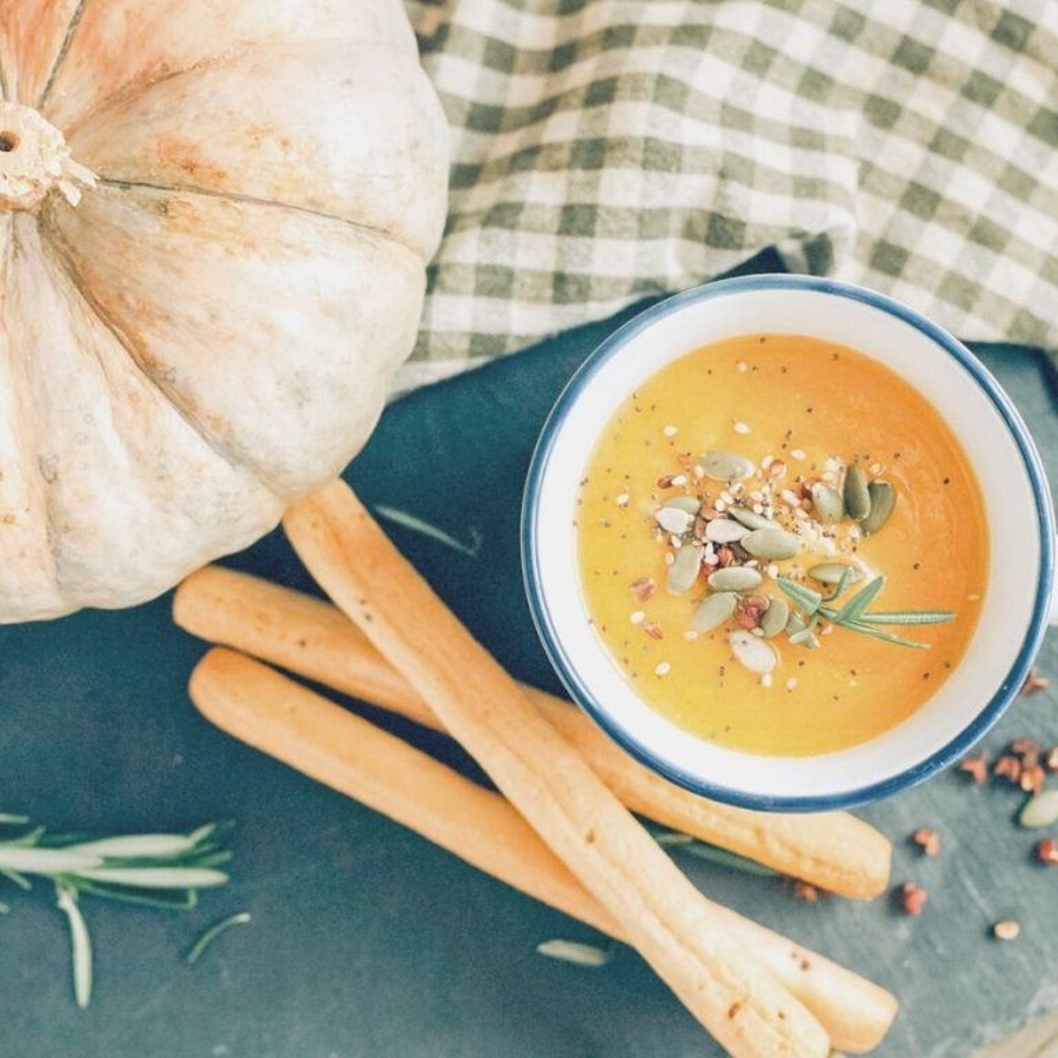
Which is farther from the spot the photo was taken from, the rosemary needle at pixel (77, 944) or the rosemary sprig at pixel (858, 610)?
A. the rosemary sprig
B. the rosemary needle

B

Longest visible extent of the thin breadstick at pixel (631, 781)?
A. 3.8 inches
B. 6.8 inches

B

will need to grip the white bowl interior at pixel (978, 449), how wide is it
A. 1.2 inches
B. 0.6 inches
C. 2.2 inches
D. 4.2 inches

D

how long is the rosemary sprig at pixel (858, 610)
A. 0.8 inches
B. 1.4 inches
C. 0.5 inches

B

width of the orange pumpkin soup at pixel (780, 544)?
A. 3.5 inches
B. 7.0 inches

A

